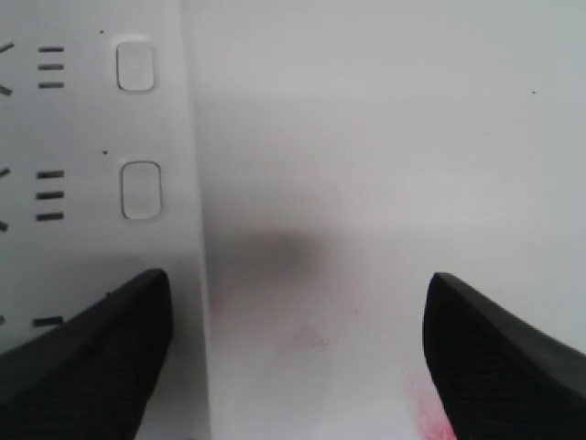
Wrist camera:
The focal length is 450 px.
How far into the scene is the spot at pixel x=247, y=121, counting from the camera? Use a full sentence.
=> The image puts the spot at pixel x=247, y=121 at a depth of 0.178 m.
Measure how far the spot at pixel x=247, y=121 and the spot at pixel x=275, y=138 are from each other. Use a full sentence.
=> The 3D distance between the spot at pixel x=247, y=121 and the spot at pixel x=275, y=138 comes to 0.013 m.
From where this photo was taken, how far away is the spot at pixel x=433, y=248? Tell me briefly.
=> The spot at pixel x=433, y=248 sits 0.177 m from the camera.
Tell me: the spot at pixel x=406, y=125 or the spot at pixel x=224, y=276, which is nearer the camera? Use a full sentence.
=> Out of the spot at pixel x=406, y=125 and the spot at pixel x=224, y=276, closest to the camera is the spot at pixel x=224, y=276.
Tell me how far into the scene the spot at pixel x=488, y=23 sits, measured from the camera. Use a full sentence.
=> The spot at pixel x=488, y=23 appears at a camera distance of 0.205 m.
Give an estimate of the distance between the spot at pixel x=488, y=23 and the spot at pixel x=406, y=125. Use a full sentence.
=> The 3D distance between the spot at pixel x=488, y=23 and the spot at pixel x=406, y=125 comes to 0.066 m.
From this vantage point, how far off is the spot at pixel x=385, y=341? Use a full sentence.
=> The spot at pixel x=385, y=341 appears at a camera distance of 0.166 m.
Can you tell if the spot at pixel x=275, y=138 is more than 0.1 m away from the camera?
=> yes
